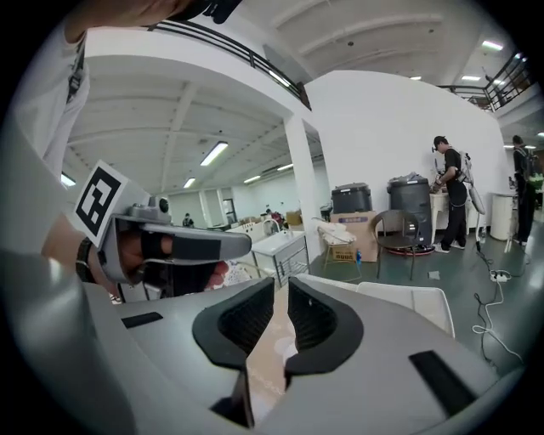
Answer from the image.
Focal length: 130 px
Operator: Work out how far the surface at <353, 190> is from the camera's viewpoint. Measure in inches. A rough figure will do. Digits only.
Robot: 61
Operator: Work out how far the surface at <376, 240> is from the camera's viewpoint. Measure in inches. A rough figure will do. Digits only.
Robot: 46
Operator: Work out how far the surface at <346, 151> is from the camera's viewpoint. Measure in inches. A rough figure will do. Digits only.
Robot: 80
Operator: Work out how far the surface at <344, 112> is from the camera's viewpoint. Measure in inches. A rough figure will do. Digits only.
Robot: 73
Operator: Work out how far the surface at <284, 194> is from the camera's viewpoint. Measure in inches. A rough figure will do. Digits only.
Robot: 242
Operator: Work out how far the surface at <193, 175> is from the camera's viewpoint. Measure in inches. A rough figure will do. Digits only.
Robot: 157
